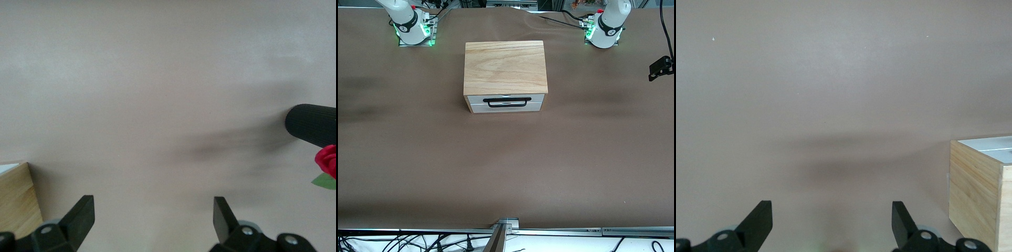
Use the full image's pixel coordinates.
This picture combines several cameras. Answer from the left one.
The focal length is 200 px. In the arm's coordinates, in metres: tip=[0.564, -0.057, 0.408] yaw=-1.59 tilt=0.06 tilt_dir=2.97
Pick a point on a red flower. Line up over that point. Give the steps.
Red flower: pixel (328, 160)
Where the gripper would land: (165, 122)
Offset right in the image ≈ 0.228 m
Offset up in the image ≈ -0.008 m
Image right, in the arm's axes = (cos(yaw), sin(yaw)) = (cos(-1.59), sin(-1.59)) = (-0.019, -1.000)
Image up, in the arm's axes = (-sin(yaw), cos(yaw)) = (1.000, -0.019)
Move = offset right × image right + offset up × image up = 0.228 × (-0.019, -1.000) + (-0.008) × (1.000, -0.019) = (-0.012, -0.228) m
Target = tip + move = (0.564, -0.057) + (-0.012, -0.228) = (0.552, -0.285) m
Distance to move = √((-0.012)² + (-0.228)²) = 0.228 m
Lined up before moving (within 0.02 m)? 0.228 ≥ 0.02, so no
